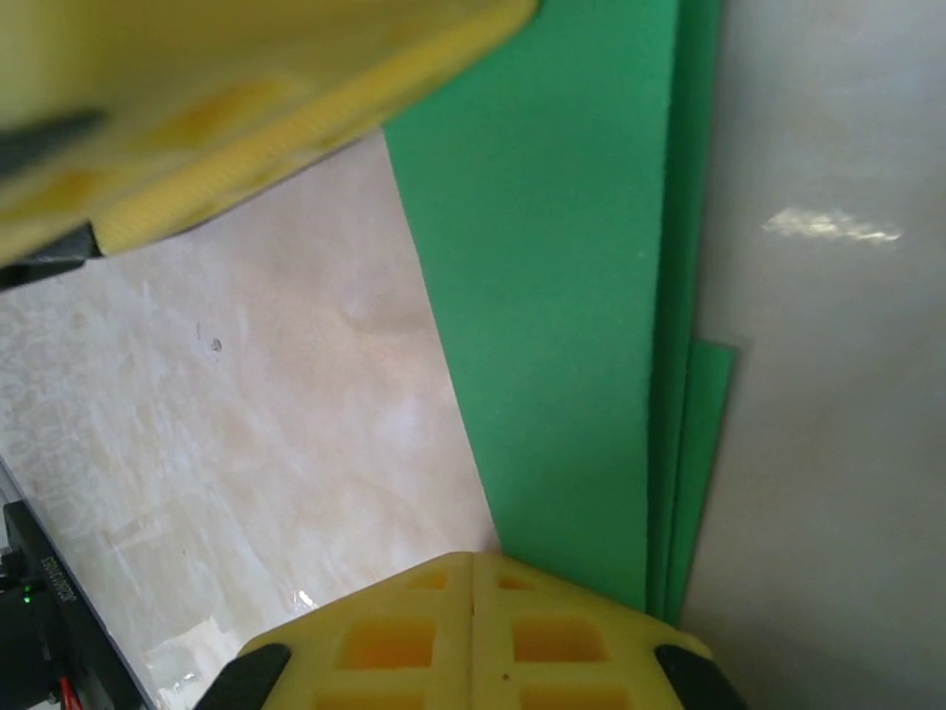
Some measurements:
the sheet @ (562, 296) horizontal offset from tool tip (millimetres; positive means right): 11
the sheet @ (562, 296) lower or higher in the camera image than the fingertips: higher
